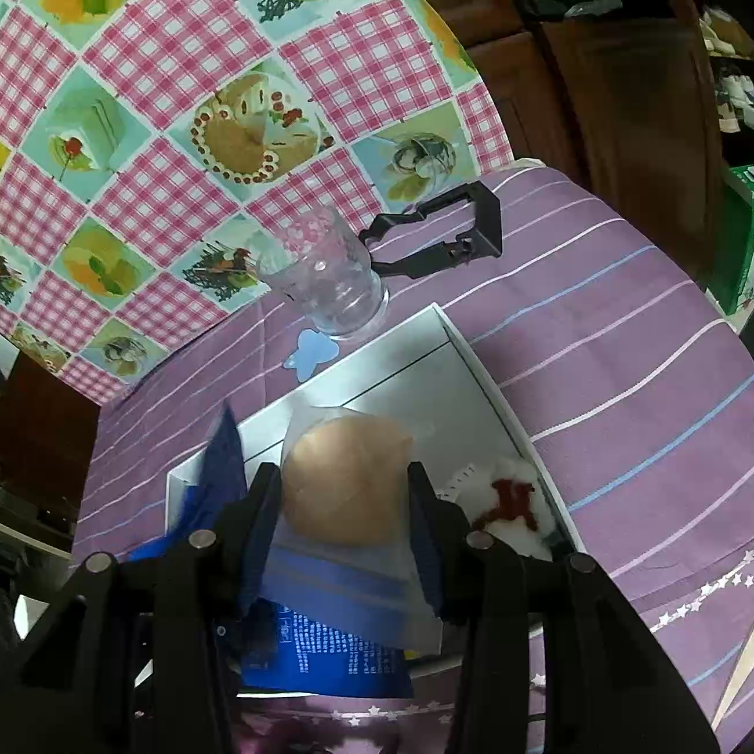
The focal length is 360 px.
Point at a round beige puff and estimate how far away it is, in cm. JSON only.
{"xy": [344, 475], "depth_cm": 12.2}
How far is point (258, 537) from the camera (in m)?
0.086
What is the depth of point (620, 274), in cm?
18.4
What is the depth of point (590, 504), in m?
0.141
